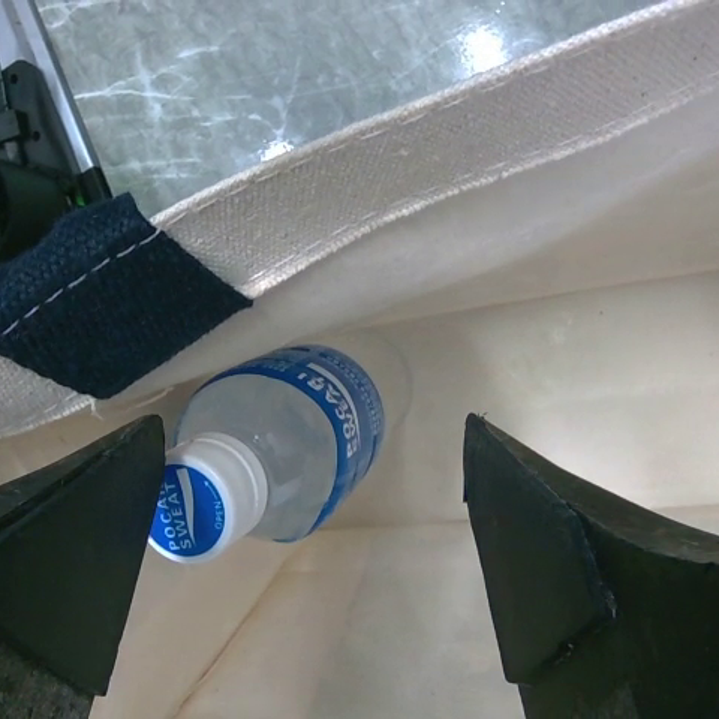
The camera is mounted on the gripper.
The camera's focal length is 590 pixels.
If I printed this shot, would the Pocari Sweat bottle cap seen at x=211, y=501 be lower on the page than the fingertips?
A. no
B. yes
B
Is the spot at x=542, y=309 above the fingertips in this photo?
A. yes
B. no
A
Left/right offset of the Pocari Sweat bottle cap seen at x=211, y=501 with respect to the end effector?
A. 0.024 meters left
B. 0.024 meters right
A
